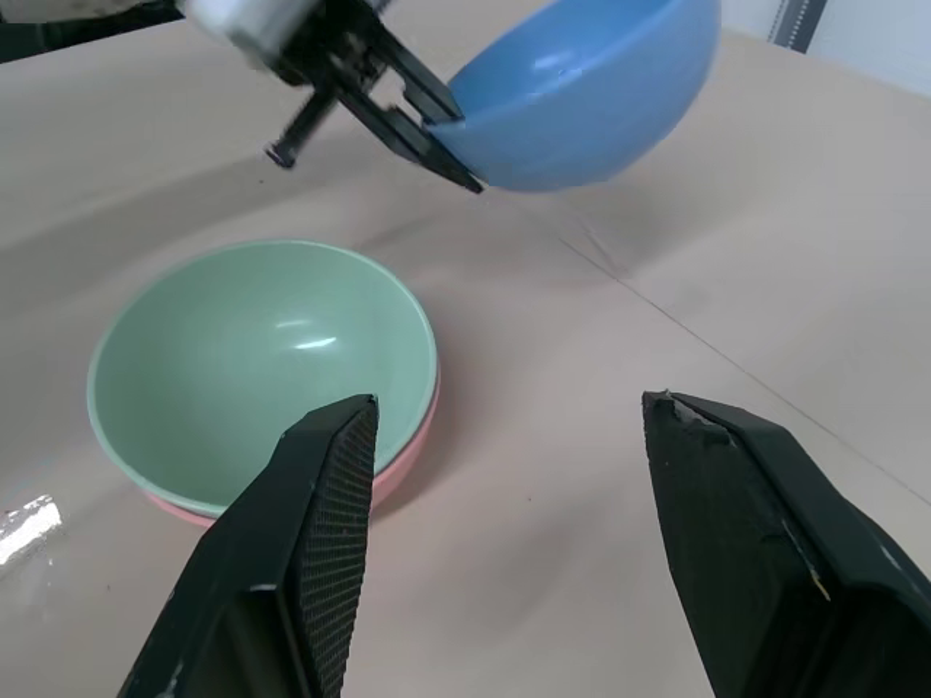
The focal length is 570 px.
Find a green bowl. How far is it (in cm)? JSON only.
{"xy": [259, 333], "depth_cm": 28.1}
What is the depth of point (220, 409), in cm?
26.6
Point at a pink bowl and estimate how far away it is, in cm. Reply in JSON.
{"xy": [389, 479], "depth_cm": 22.1}
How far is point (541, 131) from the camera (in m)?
0.224
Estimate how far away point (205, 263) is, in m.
0.252
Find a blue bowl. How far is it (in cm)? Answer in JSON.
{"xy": [592, 80], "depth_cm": 20.7}
